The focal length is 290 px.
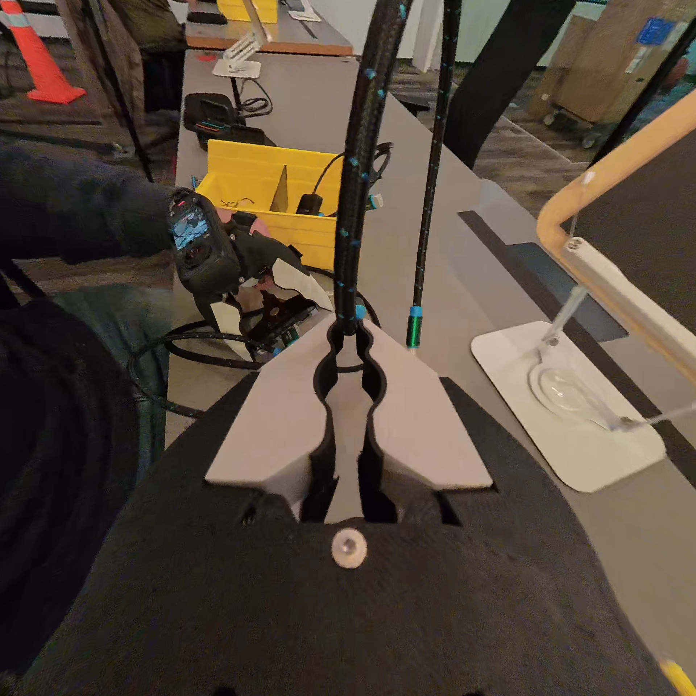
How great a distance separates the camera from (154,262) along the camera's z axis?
1454 millimetres

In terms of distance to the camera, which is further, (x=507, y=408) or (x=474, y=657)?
(x=507, y=408)

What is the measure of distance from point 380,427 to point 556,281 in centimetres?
62.0

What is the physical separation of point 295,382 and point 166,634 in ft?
0.195

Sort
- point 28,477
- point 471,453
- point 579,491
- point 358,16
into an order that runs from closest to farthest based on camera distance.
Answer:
point 471,453
point 28,477
point 579,491
point 358,16

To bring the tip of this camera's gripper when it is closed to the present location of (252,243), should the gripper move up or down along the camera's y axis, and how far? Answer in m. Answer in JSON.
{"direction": "up", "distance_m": 0.091}

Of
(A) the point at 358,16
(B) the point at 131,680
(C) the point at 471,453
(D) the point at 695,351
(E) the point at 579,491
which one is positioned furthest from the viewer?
(A) the point at 358,16

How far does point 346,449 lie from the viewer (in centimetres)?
33.1

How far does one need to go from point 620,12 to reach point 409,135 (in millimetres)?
3274

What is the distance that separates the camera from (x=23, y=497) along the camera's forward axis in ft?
0.769

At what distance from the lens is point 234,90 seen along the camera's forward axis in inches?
39.52

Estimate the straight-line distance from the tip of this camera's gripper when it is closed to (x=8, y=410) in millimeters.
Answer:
325

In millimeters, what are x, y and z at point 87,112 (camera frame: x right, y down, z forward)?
(-2111, -1909, 2364)

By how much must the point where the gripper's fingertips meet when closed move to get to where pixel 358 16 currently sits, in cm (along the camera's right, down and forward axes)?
(12.9, -415.3, 351.9)

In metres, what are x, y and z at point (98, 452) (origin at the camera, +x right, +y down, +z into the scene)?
(-0.258, 0.108, 0.302)

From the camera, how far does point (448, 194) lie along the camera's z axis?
2.300ft

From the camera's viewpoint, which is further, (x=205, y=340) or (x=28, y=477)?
(x=205, y=340)

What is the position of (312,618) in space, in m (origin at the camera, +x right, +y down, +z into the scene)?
(-0.005, 0.039, 0.042)

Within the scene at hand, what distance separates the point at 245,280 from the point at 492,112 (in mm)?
1119

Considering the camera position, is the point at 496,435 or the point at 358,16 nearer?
the point at 496,435

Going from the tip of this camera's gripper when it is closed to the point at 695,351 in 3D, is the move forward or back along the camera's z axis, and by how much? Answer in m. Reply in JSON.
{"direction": "forward", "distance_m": 0.069}

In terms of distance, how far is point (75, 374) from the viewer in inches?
12.69

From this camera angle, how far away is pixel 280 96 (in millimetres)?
1009

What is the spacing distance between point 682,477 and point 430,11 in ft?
18.441

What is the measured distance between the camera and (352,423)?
349 mm

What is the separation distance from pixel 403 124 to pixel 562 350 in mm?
917

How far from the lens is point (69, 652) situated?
0.041 m
